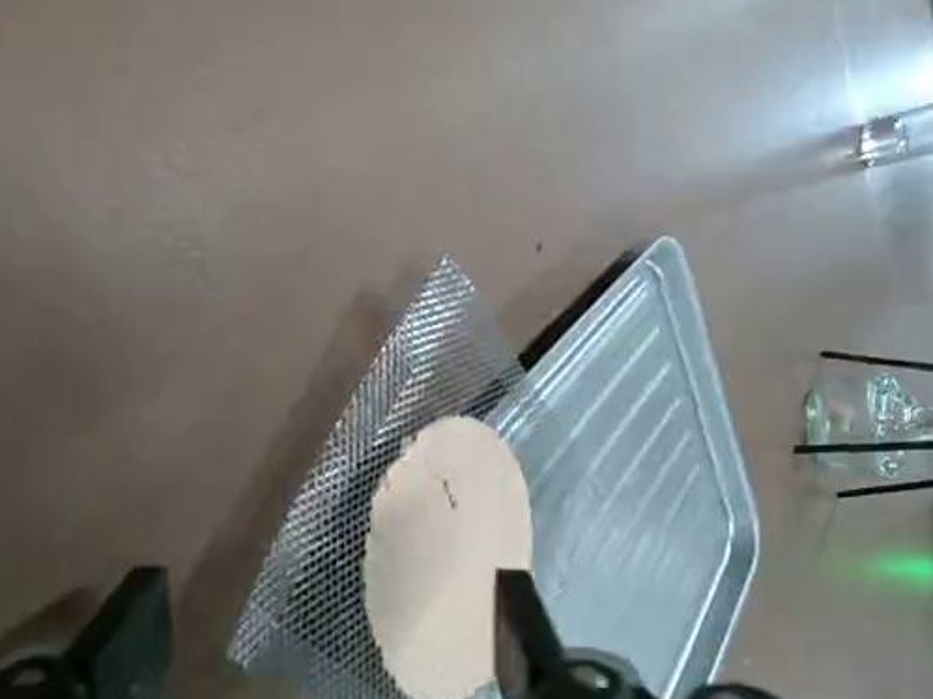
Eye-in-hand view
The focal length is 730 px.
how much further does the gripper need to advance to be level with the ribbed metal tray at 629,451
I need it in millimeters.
177mm along the approach axis.
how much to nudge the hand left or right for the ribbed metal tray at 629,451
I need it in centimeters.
Around 12.2cm right.
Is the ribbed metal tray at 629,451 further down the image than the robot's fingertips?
No.
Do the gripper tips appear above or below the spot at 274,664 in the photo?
In the photo, the gripper tips are above the spot at 274,664.
